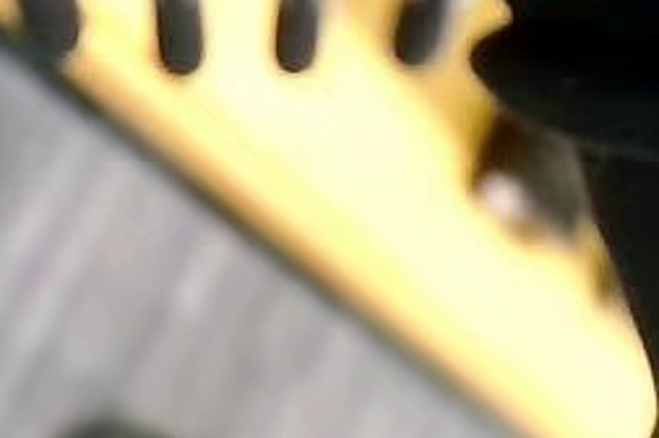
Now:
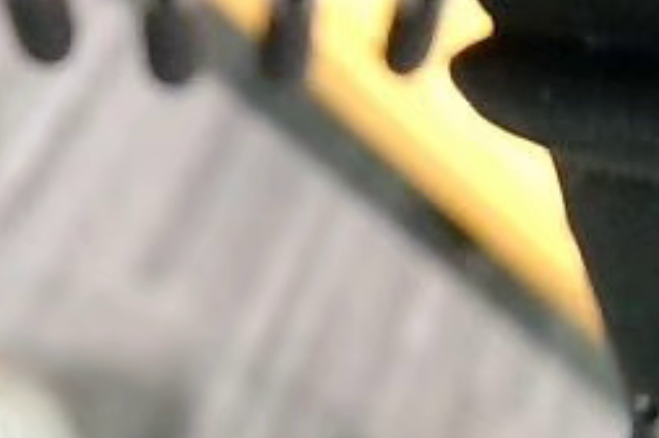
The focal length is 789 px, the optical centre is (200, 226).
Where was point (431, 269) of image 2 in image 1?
[205, 233]
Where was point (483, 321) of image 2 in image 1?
[264, 287]
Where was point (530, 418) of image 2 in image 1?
[314, 384]
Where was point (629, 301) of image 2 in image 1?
on the gripper
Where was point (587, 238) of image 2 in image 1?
on the gripper
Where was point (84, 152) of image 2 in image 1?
out of view
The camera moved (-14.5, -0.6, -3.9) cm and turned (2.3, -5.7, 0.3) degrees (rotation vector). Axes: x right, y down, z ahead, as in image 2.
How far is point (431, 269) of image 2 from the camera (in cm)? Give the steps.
Match in image 1: (205, 233)
Lens distortion: small
Without the rotation = (205, 233) rotated by (-2.3, 5.7, -0.3) degrees = (284, 265)
Parallax in x = 284 - 431 = -147 px
Pixels from centre = 284 - 200 = 84 px
Depth = (focal length * move right - pixels from centre * move ahead) / parallax = (789 * (-14.5) - 84 * (-3.9)) / (-147) = (-11440.5 - (-327.6)) / (-147) = -11112.9 / (-147) = 75.6 cm
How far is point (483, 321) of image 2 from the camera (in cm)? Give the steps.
Match in image 1: (264, 287)
Lens distortion: small
Without the rotation = (264, 287) rotated by (-2.3, 5.7, -0.3) degrees = (345, 319)
Parallax in x = 345 - 483 = -138 px
Pixels from centre = 345 - 200 = 145 px
Depth = (focal length * move right - pixels from centre * move ahead) / parallax = (789 * (-14.5) - 145 * (-3.9)) / (-138) = (-11440.5 - (-565.5)) / (-138) = -10875 / (-138) = 78.8 cm
